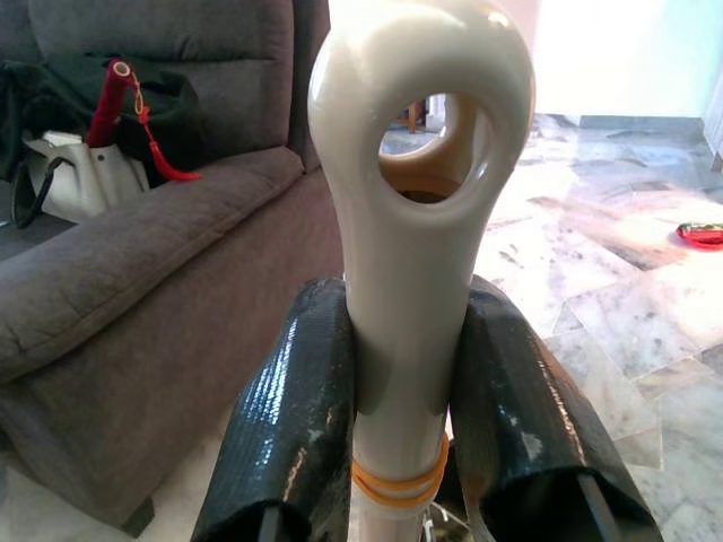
Input: Find the real distance, not the image one, between the surface at (180, 484) and the surface at (301, 164). Give it in mm. A rough figure will do.
Output: around 714 millimeters
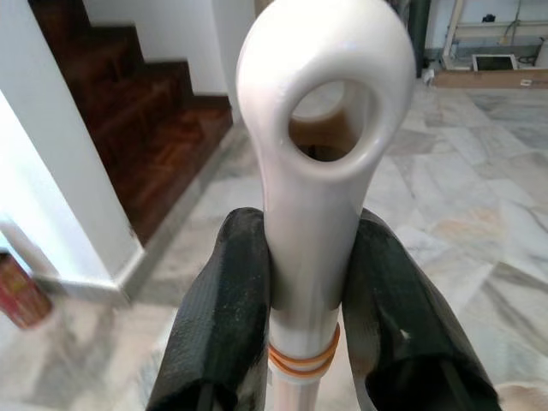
Input: Find the real distance, not the image one, between the surface at (7, 318) and the surface at (117, 282). Give it in mm. A rough figure will do.
Output: around 372 millimeters
